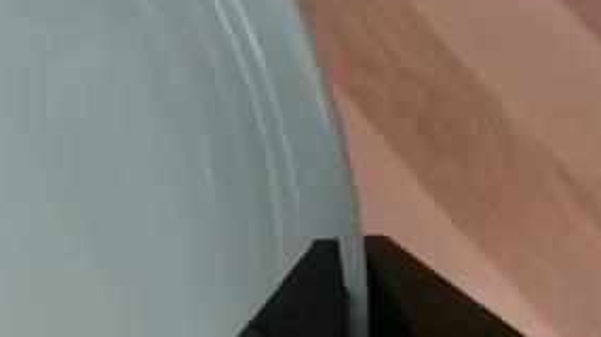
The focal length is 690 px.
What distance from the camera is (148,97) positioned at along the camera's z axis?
0.125 metres

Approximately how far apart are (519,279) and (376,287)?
0.211m

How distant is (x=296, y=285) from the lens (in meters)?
0.087

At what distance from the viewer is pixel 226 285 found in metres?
0.125

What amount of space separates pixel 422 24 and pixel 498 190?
7.6cm

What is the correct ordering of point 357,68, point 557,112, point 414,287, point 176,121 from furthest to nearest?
point 357,68 → point 557,112 → point 176,121 → point 414,287

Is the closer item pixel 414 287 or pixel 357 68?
pixel 414 287

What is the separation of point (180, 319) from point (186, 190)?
0.084 ft

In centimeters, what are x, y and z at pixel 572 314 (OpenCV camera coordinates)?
(10.9, 5.9, 27.7)

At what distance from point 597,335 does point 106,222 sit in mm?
217

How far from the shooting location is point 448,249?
29.2 cm

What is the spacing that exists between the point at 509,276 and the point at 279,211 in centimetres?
19.6

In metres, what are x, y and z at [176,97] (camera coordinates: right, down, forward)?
(-0.022, -0.013, 0.122)

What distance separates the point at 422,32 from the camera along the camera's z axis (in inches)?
11.31

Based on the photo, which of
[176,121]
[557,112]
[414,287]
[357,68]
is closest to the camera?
[414,287]

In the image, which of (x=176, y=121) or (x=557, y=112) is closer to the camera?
(x=176, y=121)

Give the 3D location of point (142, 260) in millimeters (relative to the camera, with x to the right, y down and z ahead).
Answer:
(-31, 18, 133)

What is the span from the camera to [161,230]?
13.0cm

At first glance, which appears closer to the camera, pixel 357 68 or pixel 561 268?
pixel 561 268

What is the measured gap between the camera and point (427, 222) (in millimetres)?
294

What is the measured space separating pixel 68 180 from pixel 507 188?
195 millimetres

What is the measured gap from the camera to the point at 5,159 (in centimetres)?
14.0

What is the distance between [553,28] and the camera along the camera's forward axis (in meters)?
0.269
